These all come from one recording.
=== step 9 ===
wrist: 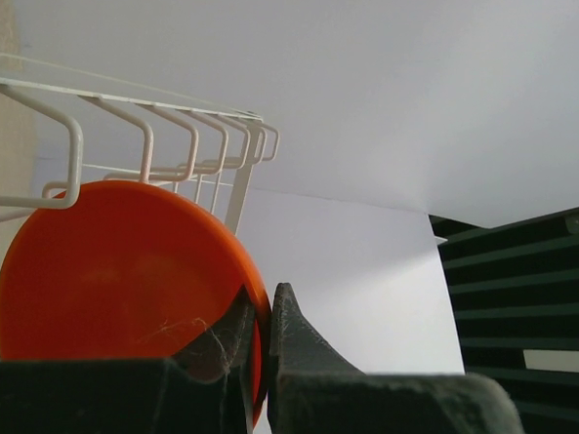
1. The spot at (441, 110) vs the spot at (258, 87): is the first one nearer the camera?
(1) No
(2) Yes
1
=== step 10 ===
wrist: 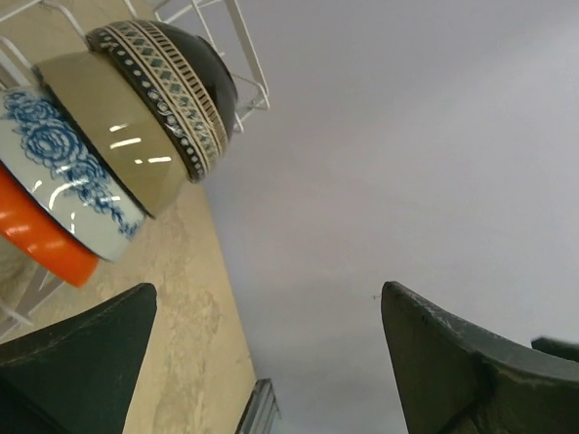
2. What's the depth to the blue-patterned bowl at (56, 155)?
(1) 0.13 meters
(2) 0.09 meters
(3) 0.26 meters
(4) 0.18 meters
4
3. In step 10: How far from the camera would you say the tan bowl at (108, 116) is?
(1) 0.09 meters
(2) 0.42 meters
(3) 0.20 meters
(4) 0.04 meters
3
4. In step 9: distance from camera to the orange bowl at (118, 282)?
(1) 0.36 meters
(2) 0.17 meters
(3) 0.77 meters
2
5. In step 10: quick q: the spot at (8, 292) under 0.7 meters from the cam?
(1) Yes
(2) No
1
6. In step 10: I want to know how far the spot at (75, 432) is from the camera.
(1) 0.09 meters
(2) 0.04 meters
1
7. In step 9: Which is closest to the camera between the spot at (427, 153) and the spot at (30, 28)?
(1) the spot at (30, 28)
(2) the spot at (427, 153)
1
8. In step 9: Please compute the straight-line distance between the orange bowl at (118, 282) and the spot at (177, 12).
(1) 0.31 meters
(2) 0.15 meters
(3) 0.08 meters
1
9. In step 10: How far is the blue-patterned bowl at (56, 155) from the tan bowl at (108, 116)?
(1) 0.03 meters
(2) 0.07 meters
1
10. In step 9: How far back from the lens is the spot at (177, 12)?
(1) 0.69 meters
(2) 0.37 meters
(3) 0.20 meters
2
